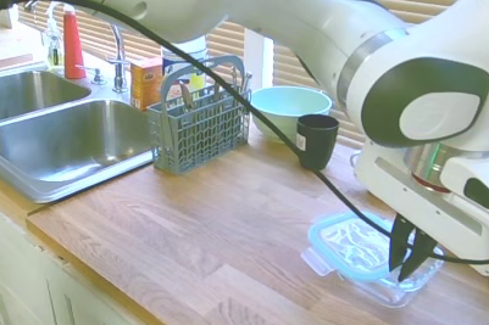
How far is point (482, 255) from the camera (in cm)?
47.0
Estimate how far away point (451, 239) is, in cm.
49.6
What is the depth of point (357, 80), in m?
0.389
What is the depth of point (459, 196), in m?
0.460
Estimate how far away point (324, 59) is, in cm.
44.0
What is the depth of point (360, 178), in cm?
58.8
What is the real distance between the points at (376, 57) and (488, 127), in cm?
13.1
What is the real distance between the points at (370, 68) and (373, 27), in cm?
5.1
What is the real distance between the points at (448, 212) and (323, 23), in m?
0.231
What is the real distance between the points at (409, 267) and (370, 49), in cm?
29.8
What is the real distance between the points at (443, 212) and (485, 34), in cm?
19.4
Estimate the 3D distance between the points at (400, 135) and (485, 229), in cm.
15.9
